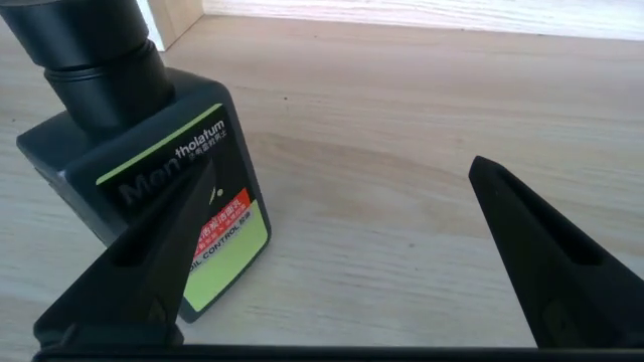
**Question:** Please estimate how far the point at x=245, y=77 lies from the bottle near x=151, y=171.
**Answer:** Best guess: 22.0 cm.

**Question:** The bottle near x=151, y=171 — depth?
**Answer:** 10.4 cm from the camera.

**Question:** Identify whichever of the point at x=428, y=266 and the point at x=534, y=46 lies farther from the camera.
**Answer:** I'd go with the point at x=534, y=46.

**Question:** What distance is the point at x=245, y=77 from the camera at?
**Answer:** Maybe 30.2 cm.

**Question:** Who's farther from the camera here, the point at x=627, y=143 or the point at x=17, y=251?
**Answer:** The point at x=627, y=143 sits farther back.

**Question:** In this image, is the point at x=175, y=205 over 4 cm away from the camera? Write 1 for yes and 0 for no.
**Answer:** 1

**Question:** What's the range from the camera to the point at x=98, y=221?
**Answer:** Estimated at 10.0 cm.

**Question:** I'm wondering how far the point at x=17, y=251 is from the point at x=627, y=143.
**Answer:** Roughly 40.7 cm in a straight line.

